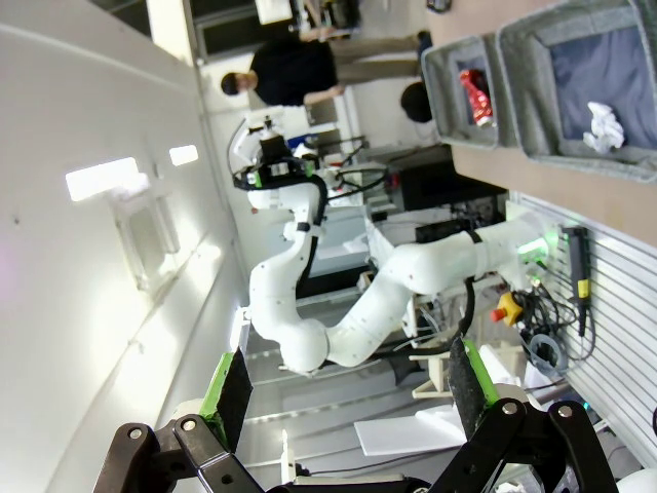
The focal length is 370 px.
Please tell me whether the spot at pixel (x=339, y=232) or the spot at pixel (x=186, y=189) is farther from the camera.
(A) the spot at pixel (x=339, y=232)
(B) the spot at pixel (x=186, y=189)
B

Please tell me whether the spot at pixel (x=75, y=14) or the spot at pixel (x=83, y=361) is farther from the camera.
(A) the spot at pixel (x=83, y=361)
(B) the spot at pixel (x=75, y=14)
B

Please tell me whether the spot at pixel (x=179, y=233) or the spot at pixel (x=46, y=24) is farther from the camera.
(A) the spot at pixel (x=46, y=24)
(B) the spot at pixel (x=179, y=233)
B

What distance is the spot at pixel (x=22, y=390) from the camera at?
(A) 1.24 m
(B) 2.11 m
A

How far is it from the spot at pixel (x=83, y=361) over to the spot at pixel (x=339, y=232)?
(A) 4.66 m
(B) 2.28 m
B

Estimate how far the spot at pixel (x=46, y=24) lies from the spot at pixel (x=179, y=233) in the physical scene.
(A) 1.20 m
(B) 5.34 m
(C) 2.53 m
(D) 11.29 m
C

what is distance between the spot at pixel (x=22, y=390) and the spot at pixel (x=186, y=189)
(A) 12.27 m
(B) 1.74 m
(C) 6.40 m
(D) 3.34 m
D

